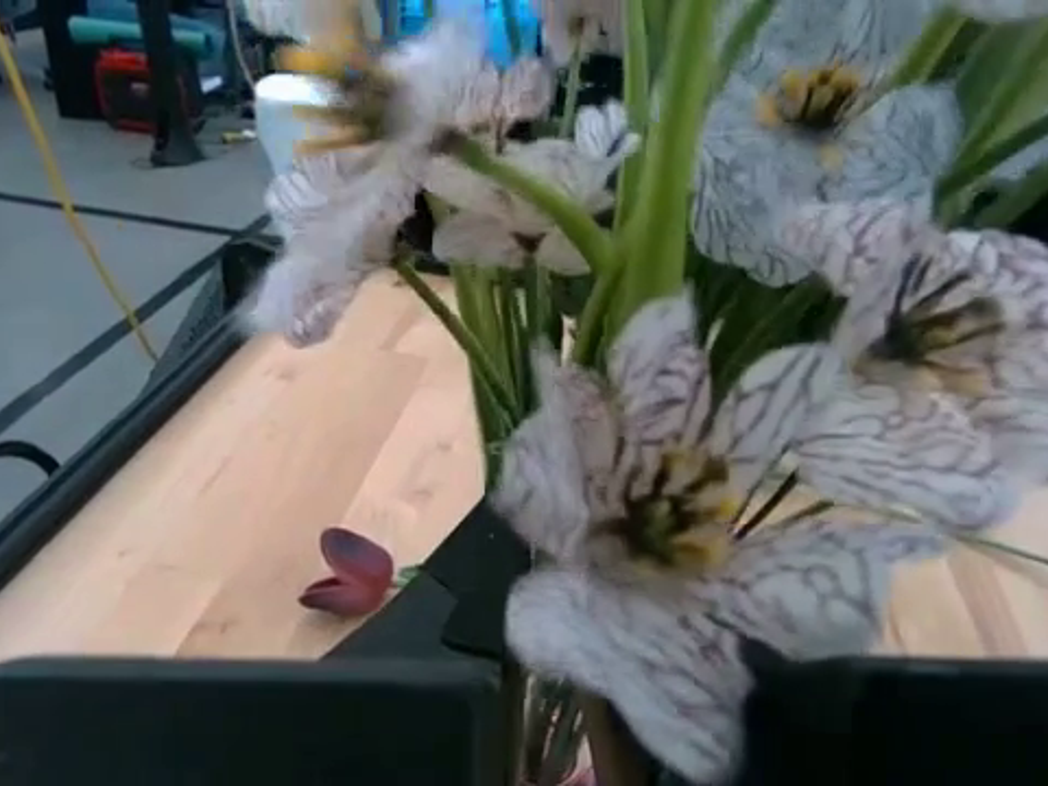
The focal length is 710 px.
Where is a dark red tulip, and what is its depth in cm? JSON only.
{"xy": [348, 573], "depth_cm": 37.7}
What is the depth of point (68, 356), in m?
2.289
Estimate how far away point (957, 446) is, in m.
0.069
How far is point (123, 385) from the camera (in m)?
2.175
